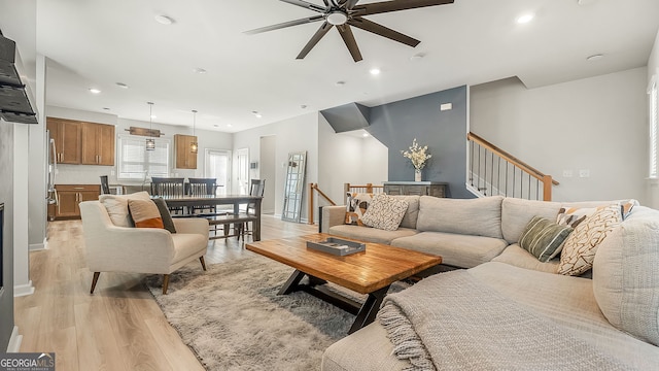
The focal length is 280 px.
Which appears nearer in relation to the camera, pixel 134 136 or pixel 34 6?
pixel 34 6

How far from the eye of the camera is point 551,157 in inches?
194

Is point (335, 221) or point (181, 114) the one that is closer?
point (335, 221)

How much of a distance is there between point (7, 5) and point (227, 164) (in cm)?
827

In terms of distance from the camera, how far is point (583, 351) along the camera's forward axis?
87 centimetres

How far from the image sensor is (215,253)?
3.91 metres

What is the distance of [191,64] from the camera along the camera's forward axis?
4.11 meters

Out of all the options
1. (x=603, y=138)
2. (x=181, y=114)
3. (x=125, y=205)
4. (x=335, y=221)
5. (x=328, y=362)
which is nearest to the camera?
(x=328, y=362)

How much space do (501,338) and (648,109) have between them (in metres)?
5.16

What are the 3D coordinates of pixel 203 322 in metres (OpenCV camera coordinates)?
(-0.89, 0.96, 1.98)

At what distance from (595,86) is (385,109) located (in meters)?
3.51

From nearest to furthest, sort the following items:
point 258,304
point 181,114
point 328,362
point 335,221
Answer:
point 328,362, point 258,304, point 335,221, point 181,114

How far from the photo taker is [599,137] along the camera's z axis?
4473mm

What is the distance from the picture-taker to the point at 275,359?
1.57m

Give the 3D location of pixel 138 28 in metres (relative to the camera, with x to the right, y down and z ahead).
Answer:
(-2.12, -1.75, 3.13)

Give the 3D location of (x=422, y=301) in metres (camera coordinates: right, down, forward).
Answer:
(0.40, 0.49, 1.20)

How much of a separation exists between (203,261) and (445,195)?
4.22m

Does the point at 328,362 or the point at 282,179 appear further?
the point at 282,179

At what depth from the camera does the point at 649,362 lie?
34.3 inches

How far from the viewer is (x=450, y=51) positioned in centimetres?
366

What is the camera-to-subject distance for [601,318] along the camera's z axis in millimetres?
1164

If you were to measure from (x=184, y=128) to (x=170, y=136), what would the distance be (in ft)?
1.69

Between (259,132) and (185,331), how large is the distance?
24.5ft
